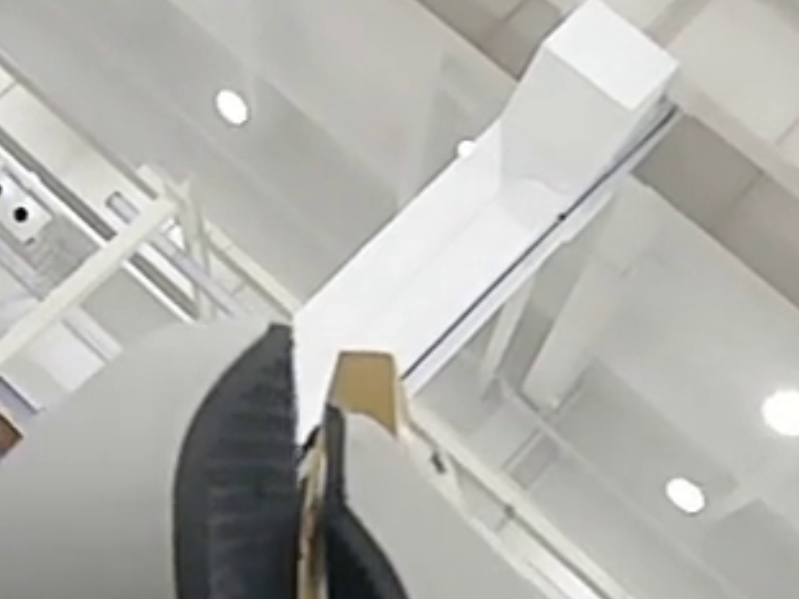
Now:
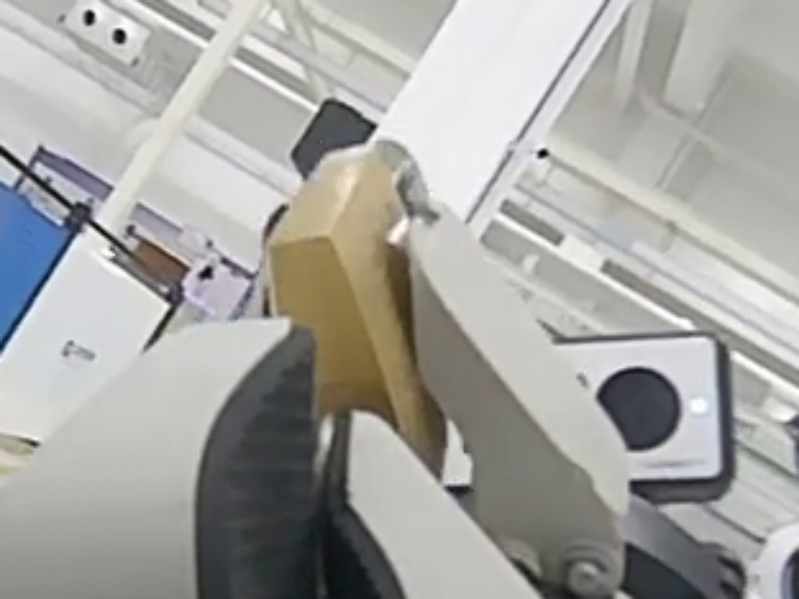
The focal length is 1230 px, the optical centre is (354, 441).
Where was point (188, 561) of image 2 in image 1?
moved
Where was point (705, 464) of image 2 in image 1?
out of view
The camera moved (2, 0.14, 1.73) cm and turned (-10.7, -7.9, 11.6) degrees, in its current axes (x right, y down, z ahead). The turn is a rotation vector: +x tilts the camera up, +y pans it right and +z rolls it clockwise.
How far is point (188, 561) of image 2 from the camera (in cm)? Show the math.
Match in image 1: it moved, so can't triangulate
Depth ~ 11.4 cm
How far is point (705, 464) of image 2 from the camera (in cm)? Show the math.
Match in image 1: out of view, so can't triangulate
Depth ~ 28.7 cm
